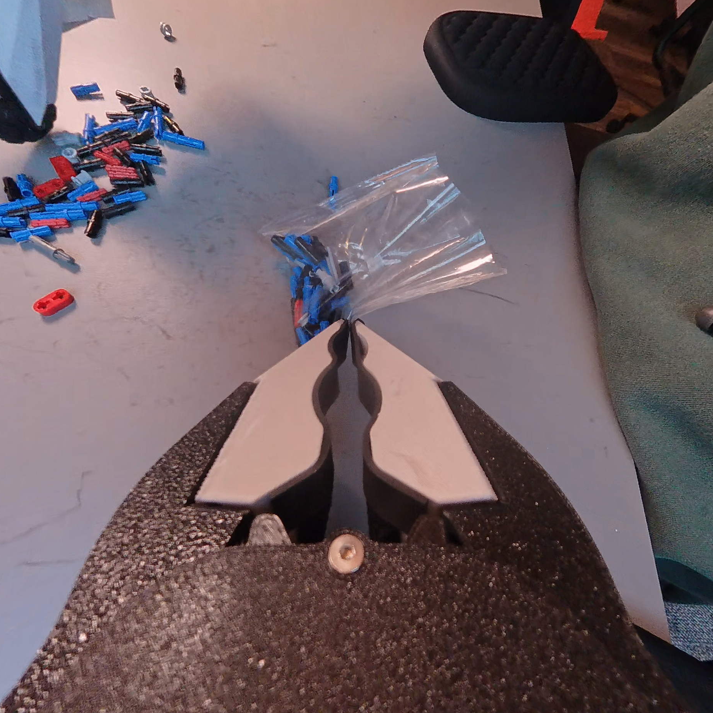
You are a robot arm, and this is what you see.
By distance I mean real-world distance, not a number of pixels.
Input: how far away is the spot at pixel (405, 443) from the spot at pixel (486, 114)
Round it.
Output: 12 inches
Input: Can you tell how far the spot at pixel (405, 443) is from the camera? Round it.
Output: 3 inches
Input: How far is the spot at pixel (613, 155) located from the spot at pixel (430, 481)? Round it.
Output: 12 inches
